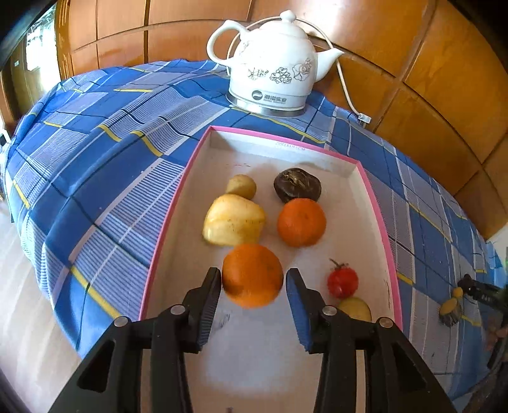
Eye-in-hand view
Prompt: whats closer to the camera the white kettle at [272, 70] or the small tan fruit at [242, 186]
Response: The small tan fruit.

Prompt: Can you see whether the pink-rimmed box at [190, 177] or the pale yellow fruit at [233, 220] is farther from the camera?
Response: The pink-rimmed box.

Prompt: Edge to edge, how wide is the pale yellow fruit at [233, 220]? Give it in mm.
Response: ~43 millimetres.

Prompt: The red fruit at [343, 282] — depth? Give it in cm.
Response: ~13.1 centimetres.

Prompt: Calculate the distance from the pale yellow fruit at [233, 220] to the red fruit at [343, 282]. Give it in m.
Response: ~0.094 metres.

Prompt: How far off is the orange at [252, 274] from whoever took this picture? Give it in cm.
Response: ~9.9 centimetres.

